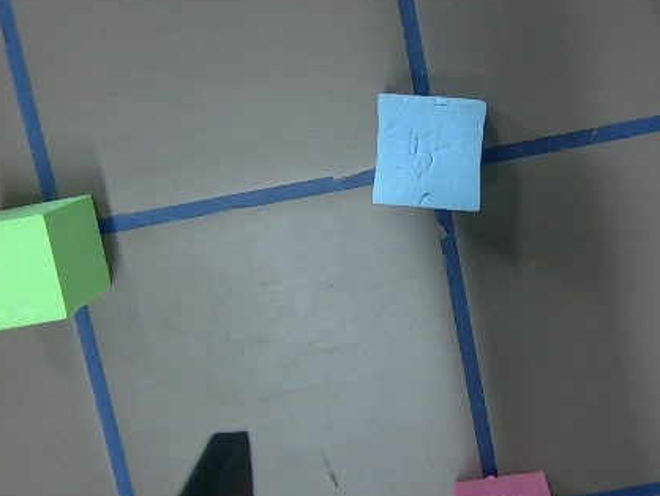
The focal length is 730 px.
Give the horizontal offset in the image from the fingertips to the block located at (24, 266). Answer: Something like 23.0cm to the left.
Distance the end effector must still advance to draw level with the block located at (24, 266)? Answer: 24.4cm forward.
